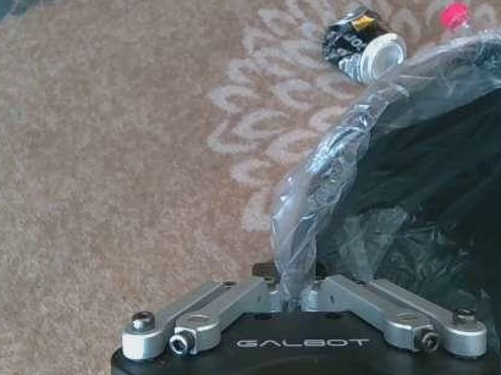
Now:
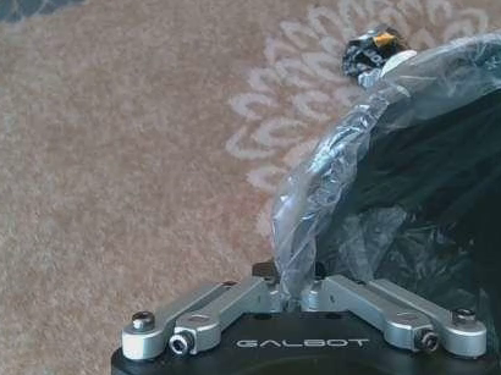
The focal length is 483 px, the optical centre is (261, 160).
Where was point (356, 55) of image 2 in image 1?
[335, 40]
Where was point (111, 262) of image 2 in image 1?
[98, 266]
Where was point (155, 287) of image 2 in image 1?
[144, 289]
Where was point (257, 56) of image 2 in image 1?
[235, 47]
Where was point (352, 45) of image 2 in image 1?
[331, 31]
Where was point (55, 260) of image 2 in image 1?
[43, 268]
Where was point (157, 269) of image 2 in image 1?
[144, 271]
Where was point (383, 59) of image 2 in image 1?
[363, 43]
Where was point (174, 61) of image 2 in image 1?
[151, 57]
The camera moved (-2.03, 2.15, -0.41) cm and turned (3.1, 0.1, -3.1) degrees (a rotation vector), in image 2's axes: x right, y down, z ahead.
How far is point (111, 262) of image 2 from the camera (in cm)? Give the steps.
In image 1: (98, 266)
Lens distortion: small
With the camera's turn undone = (98, 266) rotated by (-3.1, -0.1, 3.1) degrees = (89, 285)
Shift in y = 285 − 262 = 23 px
Pixels from centre = 285 − 160 = 125 px
Depth = (focal length × move down − pixels from centre × move ahead) / shift = (483 × 2.15 − 125 × (-0.41)) / 23 = (1038.45 − (-51.25)) / 23 = 1089.7 / 23 = 47.4 cm
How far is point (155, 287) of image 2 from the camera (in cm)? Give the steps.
In image 1: (144, 289)
Lens distortion: small
With the camera's turn undone = (144, 289) rotated by (-3.1, -0.1, 3.1) degrees = (134, 311)
Shift in y = 311 − 287 = 24 px
Pixels from centre = 311 − 160 = 151 px
Depth = (focal length × move down − pixels from centre × move ahead) / shift = (483 × 2.15 − 151 × (-0.41)) / 24 = (1038.45 − (-61.91)) / 24 = 1100.36 / 24 = 45.8 cm
